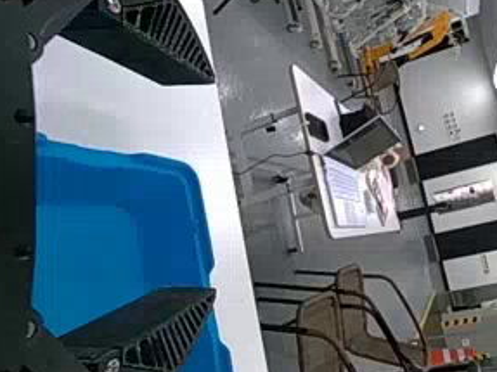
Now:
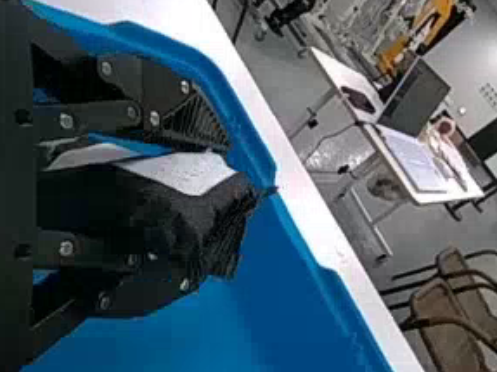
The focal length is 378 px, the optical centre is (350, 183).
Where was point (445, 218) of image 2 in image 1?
hidden
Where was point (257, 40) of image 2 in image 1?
[251, 2]
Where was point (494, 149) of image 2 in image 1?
[435, 174]
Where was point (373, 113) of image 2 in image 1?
[326, 141]
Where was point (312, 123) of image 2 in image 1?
[270, 129]
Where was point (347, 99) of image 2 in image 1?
[306, 126]
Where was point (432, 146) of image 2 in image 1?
[369, 178]
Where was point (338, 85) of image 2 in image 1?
[303, 110]
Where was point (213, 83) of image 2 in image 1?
[188, 190]
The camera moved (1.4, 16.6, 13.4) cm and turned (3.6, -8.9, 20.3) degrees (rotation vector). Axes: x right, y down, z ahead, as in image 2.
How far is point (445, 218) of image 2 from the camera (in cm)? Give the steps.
Match in image 1: hidden, so can't triangulate
Estimated depth ≈ 414.2 cm
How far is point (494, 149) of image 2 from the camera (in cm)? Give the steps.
Match in image 1: (435, 174)
Lens distortion: small
Corrected for the turn = (435, 174) rotated by (-3.6, 8.9, -20.3) degrees = (493, 157)
Parallax in y = 157 - 149 = 8 px, too small to triangulate
Estimated depth ≈ 818.3 cm
